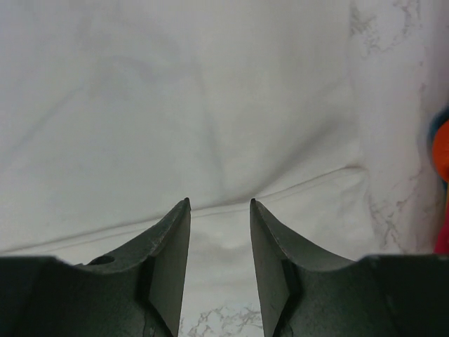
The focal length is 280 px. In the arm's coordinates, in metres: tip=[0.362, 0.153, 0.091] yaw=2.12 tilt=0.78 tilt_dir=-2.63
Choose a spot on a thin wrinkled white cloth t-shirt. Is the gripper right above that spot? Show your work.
Thin wrinkled white cloth t-shirt: pixel (141, 105)
Going straight down, the gripper lands at: (216, 186)
Gap right in the picture ≈ -0.059 m
Gap up in the picture ≈ 0.066 m
Picture right, in the arm's axes = (cos(yaw), sin(yaw)) = (cos(2.12), sin(2.12)) = (-0.522, 0.853)
Picture up, in the arm's axes = (-sin(yaw), cos(yaw)) = (-0.853, -0.522)
Move = gap right · picture right + gap up · picture up = -0.059 · (-0.522, 0.853) + 0.066 · (-0.853, -0.522) = (-0.026, -0.085) m
New position = tip + move = (0.362, 0.153) + (-0.026, -0.085) = (0.336, 0.068) m
Distance to move = √((-0.026)² + (-0.085)²) = 0.089 m
Lined up (within 0.02 m)? 0.089 ≥ 0.02, so no
